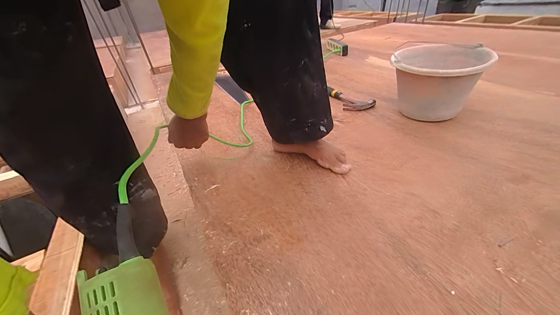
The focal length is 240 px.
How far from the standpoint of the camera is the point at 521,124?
2.215ft

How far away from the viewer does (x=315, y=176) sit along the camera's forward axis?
21.35 inches

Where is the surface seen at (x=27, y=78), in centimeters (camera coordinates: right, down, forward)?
(-31.0, -9.7, 28.9)

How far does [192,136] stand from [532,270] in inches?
25.07

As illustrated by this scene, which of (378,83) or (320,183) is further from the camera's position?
(378,83)

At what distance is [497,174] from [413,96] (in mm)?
283

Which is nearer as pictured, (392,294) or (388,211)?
(392,294)

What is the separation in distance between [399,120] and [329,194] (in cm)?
39.0

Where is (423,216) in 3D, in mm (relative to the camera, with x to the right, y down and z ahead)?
(259, 106, 424)

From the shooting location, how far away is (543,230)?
1.261ft

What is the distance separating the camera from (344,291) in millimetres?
330

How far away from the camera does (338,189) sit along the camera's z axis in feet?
1.653

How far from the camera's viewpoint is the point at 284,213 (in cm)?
45.6

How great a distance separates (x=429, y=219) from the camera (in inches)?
16.39

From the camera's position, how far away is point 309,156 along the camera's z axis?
1.897 feet

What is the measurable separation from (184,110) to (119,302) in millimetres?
348

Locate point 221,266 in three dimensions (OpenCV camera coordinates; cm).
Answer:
(-9.3, 17.3, 37.3)

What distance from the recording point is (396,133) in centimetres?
65.4

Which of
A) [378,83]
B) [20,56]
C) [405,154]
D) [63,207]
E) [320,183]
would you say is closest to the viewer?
[20,56]

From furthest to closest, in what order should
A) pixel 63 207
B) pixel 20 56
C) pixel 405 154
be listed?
pixel 405 154 → pixel 63 207 → pixel 20 56

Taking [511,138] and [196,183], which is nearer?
[196,183]

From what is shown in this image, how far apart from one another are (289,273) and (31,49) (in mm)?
449

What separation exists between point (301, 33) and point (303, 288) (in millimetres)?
400
